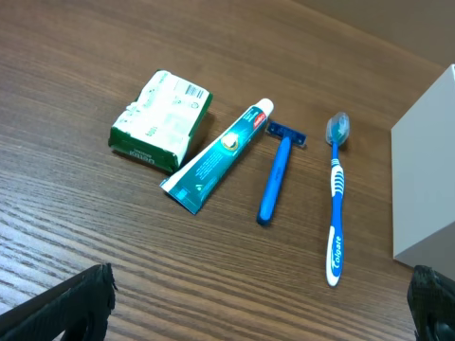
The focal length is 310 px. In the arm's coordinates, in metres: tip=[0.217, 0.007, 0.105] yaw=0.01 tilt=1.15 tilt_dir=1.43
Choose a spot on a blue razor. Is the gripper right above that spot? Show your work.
Blue razor: at (293, 137)
Spot straight below the gripper: below the picture
Gap right in the picture: about 0.070 m
Gap up in the picture: about 0.187 m
Picture right, in the arm's axes = (cos(yaw), sin(yaw)) = (cos(0.01), sin(0.01)) = (1.000, 0.010)
Picture up, in the arm's axes = (-sin(yaw), cos(yaw)) = (-0.010, 1.000)
Move = gap right * picture right + gap up * picture up = 0.070 * (1.000, 0.010) + 0.187 * (-0.010, 1.000) = (0.068, 0.188) m
Goal = tip + move = (0.217, 0.007) + (0.068, 0.188) = (0.285, 0.195) m
Length of the move = sqrt(0.068^2 + 0.188^2) = 0.200 m
Lined up (within 0.02 m)? 0.200 >= 0.02, so no
